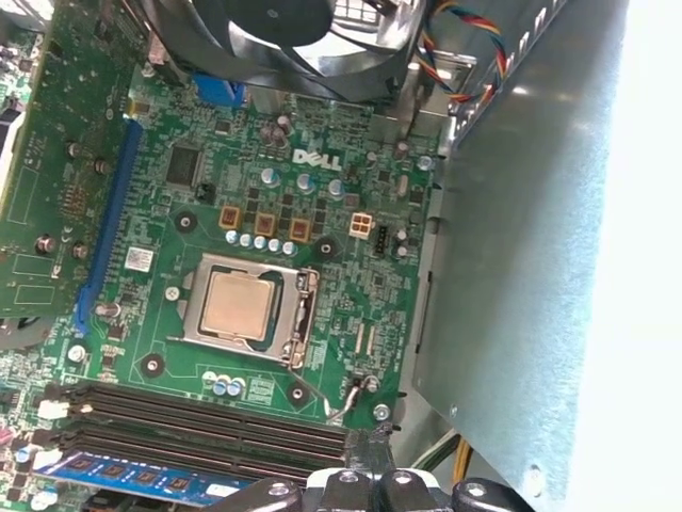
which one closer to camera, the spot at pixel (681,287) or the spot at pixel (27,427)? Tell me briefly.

Closer: the spot at pixel (681,287)

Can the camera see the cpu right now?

yes

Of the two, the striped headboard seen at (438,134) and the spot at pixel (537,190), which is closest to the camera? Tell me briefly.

No striped headboard in view, so I can't say.

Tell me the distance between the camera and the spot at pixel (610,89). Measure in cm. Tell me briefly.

Roughly 9.1 cm from the viewpoint.

